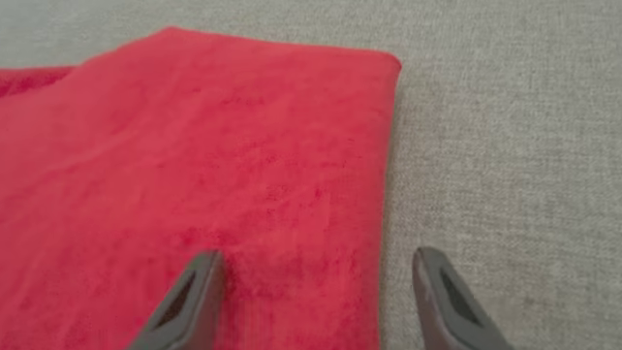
Q: Distance between the garment seen at (54, 255) and the spot at pixel (356, 27) please
Give it in inches. Number only.
A: 5.6
Q: Distance between the spot at pixel (6, 189) and the spot at pixel (583, 83) please
Give it in inches. Number only.
A: 6.8
Q: Distance between the spot at pixel (585, 130) and the spot at pixel (407, 283) please
Give it in inches. Number only.
A: 2.7
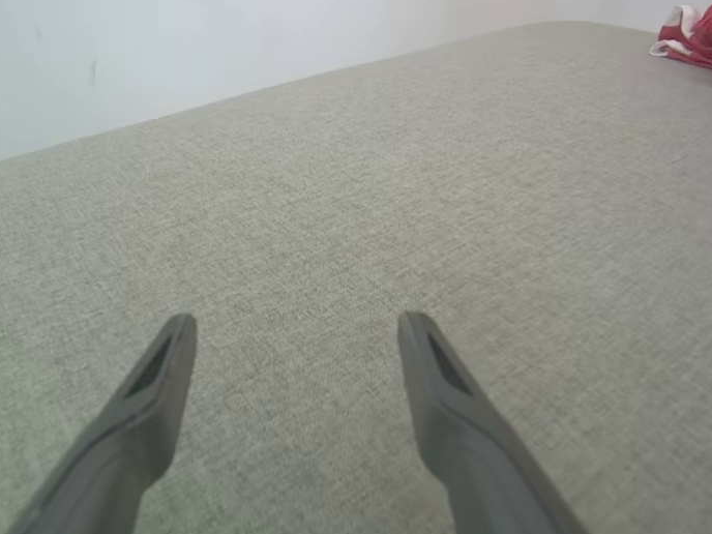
Q: Distance between the spot at pixel (317, 261) and the spot at pixel (293, 11) please
Give it in inches. Number only.
A: 18.3
Q: Distance between the spot at pixel (373, 383) and the spot at pixel (94, 380) please
Give it in inches. Number only.
A: 2.9
Q: Distance between the spot at pixel (120, 295) and the spot at pixel (12, 135) please
Give it in inches. Number only.
A: 15.0
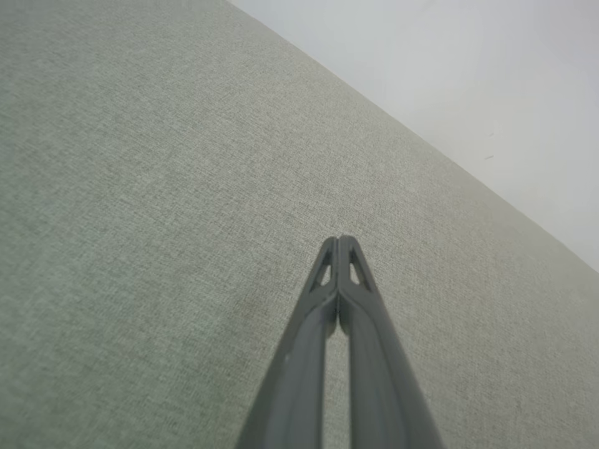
Q: Distance between the spot at pixel (529, 50) and the spot at pixel (223, 398) please
Give it in inches. Number only.
A: 25.3
Q: Distance between the spot at pixel (549, 102) and the spot at pixel (467, 231) please
Give it in inches. Number only.
A: 16.1
Q: Distance between the spot at pixel (332, 184) and the spot at pixel (135, 331) please
Give it in inches. Number only.
A: 6.1
